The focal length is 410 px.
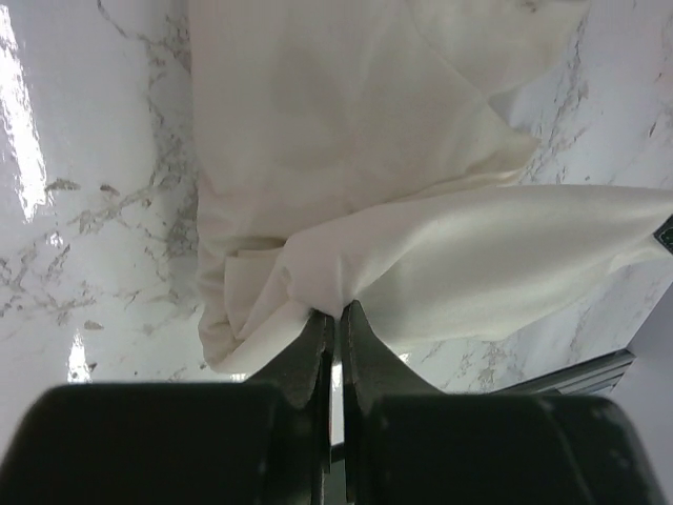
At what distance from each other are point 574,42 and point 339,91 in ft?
0.623

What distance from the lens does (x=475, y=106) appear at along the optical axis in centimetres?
27.2

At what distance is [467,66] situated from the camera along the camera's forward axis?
257 millimetres

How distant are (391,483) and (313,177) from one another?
0.737 ft

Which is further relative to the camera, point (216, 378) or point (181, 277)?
point (216, 378)

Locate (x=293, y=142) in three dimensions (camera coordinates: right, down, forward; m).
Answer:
(-0.027, -0.062, 0.230)

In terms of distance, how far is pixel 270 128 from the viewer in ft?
0.722

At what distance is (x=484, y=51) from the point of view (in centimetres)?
25.6

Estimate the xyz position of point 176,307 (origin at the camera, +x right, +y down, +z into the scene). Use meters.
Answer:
(-0.108, 0.035, 0.266)

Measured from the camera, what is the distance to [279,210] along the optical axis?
24.2 cm

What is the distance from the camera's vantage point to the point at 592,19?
0.286m

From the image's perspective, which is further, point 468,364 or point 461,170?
point 468,364

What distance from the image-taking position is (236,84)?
0.662 feet

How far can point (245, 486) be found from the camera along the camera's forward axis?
0.029 m

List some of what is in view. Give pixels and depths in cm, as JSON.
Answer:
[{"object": "shirt", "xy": [337, 126], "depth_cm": 23.6}]

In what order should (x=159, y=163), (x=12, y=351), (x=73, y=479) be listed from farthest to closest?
1. (x=12, y=351)
2. (x=159, y=163)
3. (x=73, y=479)

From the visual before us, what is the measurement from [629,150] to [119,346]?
0.465 m

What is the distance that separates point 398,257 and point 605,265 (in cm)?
9.2
